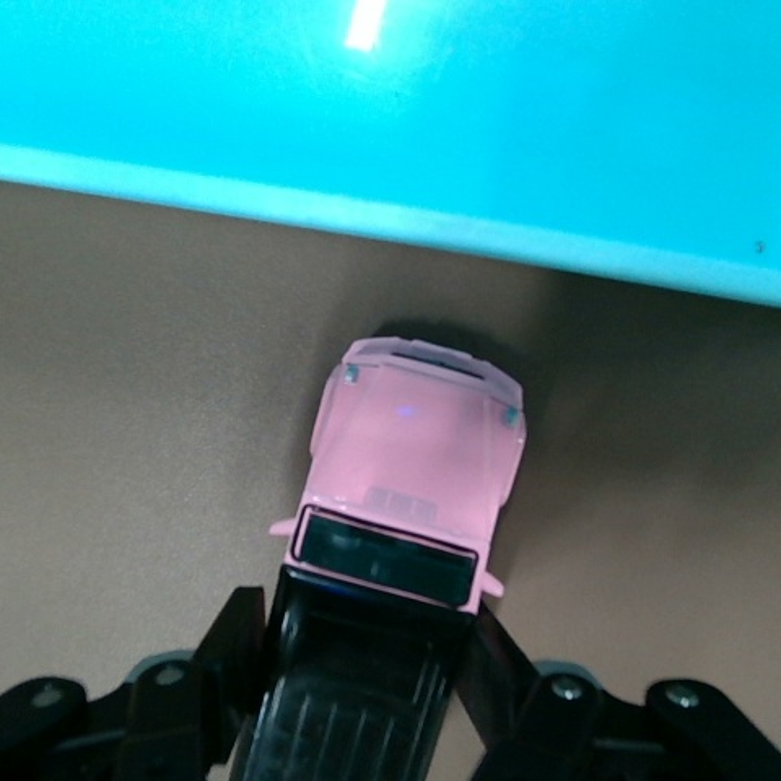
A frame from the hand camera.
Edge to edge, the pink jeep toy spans 0.05 m.
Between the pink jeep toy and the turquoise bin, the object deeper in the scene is the turquoise bin.
